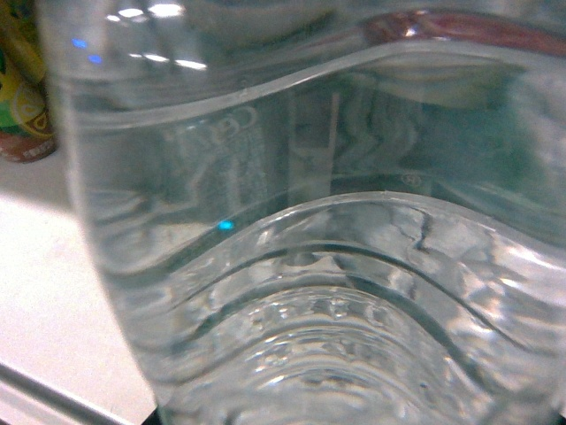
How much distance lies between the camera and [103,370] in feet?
0.664

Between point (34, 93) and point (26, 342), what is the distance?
0.212 meters

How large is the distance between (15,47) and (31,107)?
0.046 m

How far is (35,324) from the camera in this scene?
226mm

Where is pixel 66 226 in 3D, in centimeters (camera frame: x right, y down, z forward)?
(-17.8, 0.5, 28.0)

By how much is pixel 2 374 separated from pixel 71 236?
100 mm

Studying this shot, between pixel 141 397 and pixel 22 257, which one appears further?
pixel 22 257

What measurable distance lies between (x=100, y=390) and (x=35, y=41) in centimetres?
29.6

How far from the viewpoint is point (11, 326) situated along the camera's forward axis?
226mm

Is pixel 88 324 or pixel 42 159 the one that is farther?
pixel 42 159

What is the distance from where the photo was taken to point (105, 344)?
212mm

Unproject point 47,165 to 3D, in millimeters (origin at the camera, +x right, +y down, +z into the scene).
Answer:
(-230, -52, 332)

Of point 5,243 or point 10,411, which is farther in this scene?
point 5,243

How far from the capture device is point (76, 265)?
254 mm

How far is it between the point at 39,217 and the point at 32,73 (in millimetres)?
125

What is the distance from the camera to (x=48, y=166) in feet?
1.084

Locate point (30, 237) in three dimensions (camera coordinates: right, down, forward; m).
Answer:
(-0.205, 0.014, 0.277)

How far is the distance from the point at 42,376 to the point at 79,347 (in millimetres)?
23

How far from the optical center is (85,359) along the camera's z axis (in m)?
0.208

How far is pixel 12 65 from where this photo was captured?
0.282 m

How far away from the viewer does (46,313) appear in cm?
23.0
